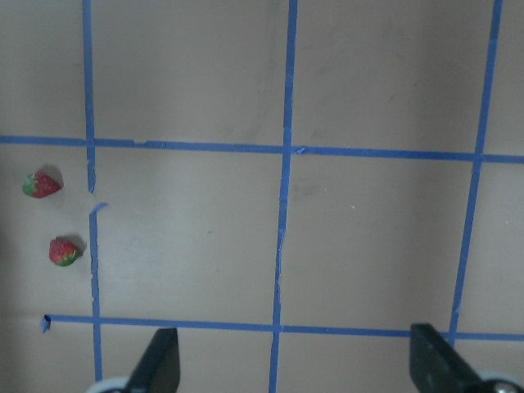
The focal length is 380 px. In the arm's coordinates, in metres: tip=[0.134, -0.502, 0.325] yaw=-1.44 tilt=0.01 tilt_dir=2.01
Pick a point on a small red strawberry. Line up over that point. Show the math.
Small red strawberry: at (38, 186)
Spot straight below the gripper: (277, 215)
Gap right in the picture: about -0.285 m
Gap up in the picture: about 0.046 m
Picture right, in the arm's axes = (cos(yaw), sin(yaw)) = (cos(-1.44), sin(-1.44)) = (0.130, -0.991)
Picture up, in the arm's axes = (-sin(yaw), cos(yaw)) = (0.991, 0.130)
Move = gap right * picture right + gap up * picture up = -0.285 * (0.130, -0.991) + 0.046 * (0.991, 0.130) = (0.009, 0.288) m
New position = tip + move = (0.134, -0.502) + (0.009, 0.288) = (0.143, -0.214) m
Length of the move = sqrt(0.009^2 + 0.288^2) = 0.288 m
Lined up before the move (within 0.02 m)? 0.288 >= 0.02, so no
